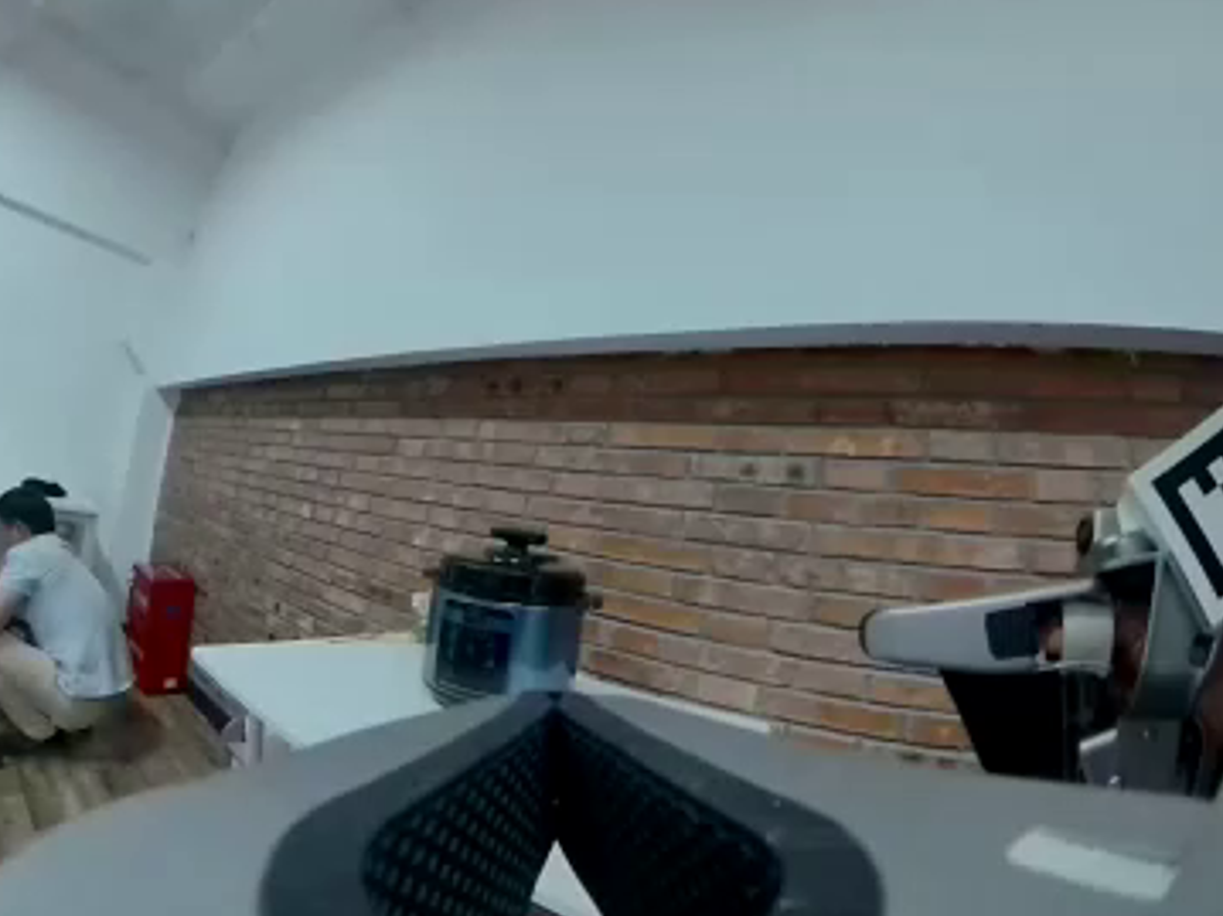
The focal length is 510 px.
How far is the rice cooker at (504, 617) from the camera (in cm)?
76.8
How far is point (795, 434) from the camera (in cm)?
89.5
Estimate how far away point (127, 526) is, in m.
2.303
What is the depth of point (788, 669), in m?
0.811
